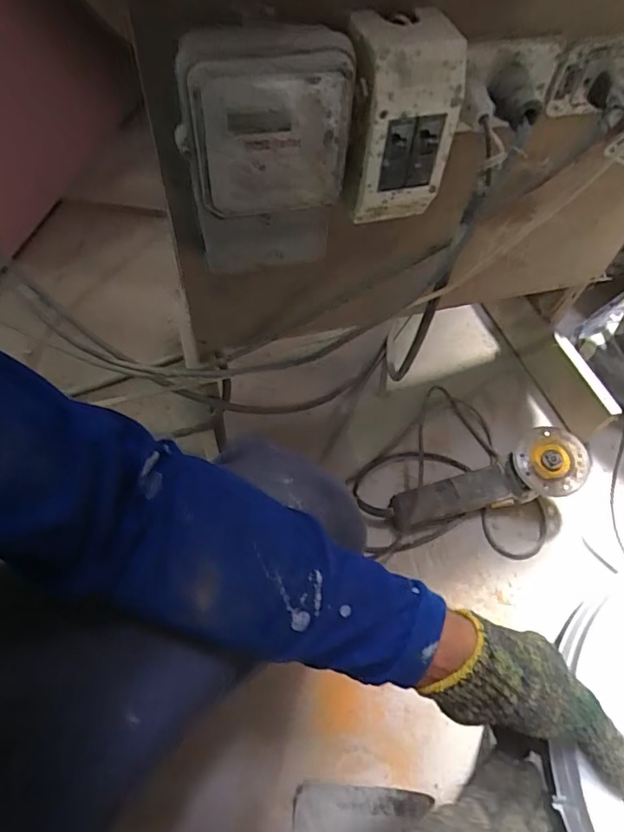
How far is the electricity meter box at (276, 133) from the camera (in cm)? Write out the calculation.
Endpoints: (265, 27), (265, 214)
True span ≈ 13.8 cm
Apparent span = 214 - 27 = 187 px
Focal length ≈ 500 px
Depth = focal length × true span / apparent span = 500 × 13.8 / 187 = 36.9 cm
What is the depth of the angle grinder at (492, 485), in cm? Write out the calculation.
Endpoints: (388, 505), (590, 457)
True span ≈ 30.2 cm
Apparent span = √((590 - 388)² + (505 - 457)²) = 208 px
Depth = focal length × true span / apparent span = 500 × 30.2 / 208 = 72.6 cm
